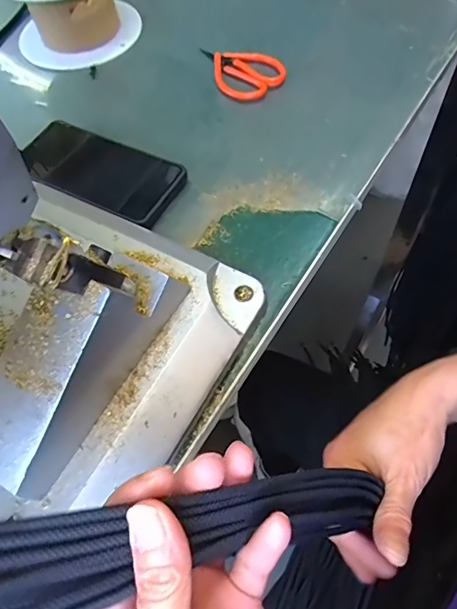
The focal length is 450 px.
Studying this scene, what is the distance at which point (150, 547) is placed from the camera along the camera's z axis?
0.154 m

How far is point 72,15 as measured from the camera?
0.506 metres

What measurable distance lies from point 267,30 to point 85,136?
35.2cm

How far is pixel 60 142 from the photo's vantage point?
451 mm

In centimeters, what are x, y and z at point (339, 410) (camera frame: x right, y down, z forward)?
(13.9, 13.3, 56.8)

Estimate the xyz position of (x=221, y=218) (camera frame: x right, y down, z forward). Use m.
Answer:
(-0.006, -0.076, 0.401)

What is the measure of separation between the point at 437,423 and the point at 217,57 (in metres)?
0.441

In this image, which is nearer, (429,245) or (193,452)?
(193,452)

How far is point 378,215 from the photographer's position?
1.309 meters

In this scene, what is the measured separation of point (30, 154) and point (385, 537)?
0.434 metres

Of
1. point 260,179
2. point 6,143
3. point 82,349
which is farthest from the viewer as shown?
point 260,179

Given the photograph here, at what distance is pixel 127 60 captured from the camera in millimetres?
539

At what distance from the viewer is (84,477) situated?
271 millimetres

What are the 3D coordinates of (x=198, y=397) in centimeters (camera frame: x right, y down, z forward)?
(-2.0, 6.3, 30.7)

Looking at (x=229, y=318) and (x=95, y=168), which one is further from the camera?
(x=95, y=168)

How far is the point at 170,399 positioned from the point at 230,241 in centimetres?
15.4

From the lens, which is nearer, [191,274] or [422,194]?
[191,274]

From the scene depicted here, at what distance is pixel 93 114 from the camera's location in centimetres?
47.7

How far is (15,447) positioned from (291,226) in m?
0.268

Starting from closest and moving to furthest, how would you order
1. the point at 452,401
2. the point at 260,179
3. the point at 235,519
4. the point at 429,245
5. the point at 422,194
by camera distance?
the point at 235,519, the point at 452,401, the point at 260,179, the point at 422,194, the point at 429,245

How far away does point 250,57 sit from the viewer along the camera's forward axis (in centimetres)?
51.1

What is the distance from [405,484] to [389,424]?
0.113ft

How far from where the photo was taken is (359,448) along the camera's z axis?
276 mm
